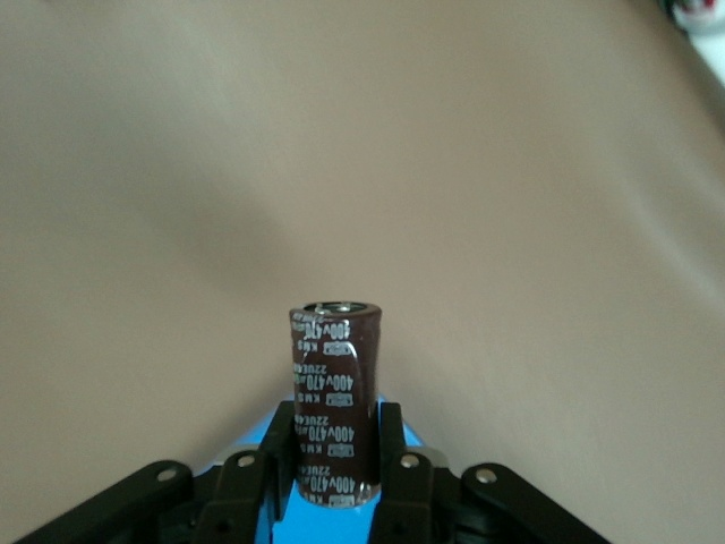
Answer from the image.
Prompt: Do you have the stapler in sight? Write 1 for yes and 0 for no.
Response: 0

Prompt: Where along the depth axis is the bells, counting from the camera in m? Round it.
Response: I can't tell, because I don't see any bells.

